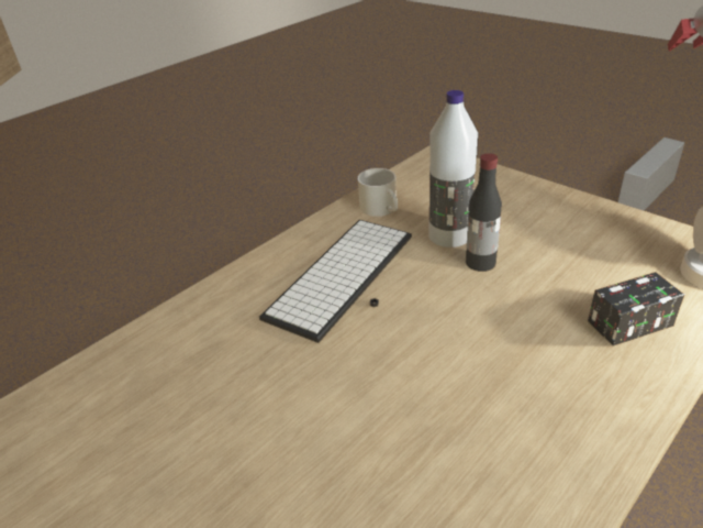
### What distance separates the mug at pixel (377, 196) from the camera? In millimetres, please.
1316 mm.

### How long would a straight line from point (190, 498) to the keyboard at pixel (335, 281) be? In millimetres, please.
477 mm.

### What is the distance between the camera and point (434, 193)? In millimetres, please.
1180 mm.

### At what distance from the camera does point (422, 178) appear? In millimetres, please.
1472 mm.

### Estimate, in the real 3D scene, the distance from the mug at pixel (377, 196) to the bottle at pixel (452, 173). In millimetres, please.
229 mm.

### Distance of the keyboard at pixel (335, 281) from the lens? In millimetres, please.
1142 mm.

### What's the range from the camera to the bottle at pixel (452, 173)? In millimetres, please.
1132 mm.

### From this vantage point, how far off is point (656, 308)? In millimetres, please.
961 mm.

